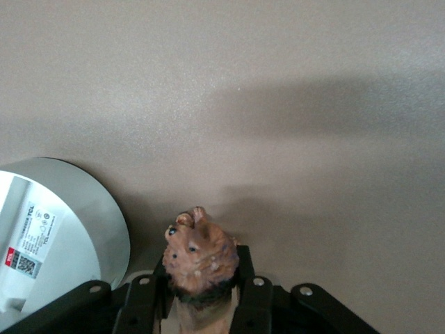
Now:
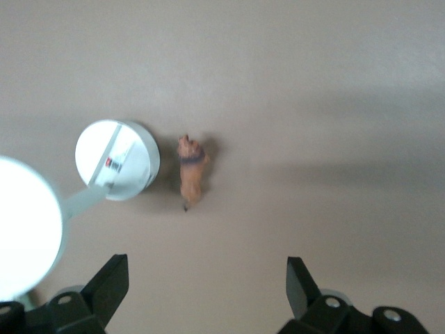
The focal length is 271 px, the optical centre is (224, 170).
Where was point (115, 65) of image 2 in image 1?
[18, 39]
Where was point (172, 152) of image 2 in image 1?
[157, 225]
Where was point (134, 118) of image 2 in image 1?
[70, 156]
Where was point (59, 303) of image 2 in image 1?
on the gripper
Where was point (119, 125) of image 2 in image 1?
[24, 178]
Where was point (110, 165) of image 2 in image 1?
[17, 264]
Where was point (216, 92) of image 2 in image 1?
[255, 89]
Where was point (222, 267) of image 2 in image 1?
out of view
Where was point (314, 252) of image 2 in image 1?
out of view
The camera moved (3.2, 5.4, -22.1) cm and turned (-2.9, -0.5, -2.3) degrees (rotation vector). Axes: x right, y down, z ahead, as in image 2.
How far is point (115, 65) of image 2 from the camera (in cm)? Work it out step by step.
Match in image 1: (18, 39)
Lens distortion: small
With the camera's turn undone = (18, 39) rotated by (2.9, 0.5, 2.3) degrees = (22, 14)
Disparity in x = 22 − 115 = -93 px
Pixels from centre = 22 − 224 = -202 px
Depth = (focal length × move right − pixels from centre × move ahead) / disparity = (271 × 3.2 − (-202) × (-22.1)) / (-93) = (867.2 − 4464.2) / (-93) = -3597 / (-93) = 38.7 cm
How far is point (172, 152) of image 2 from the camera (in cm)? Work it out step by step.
Match in image 1: (157, 225)
Lens distortion: small
With the camera's turn undone = (157, 225) rotated by (2.9, 0.5, 2.3) degrees = (158, 208)
Disparity in y = 208 − 152 = 56 px
Pixels from centre = 208 − 170 = 38 px
Depth = (focal length × move down − pixels from centre × move ahead) / disparity = (271 × 5.4 − 38 × (-22.1)) / 56 = (1463.4 − (-839.8)) / 56 = 2303.2 / 56 = 41.1 cm
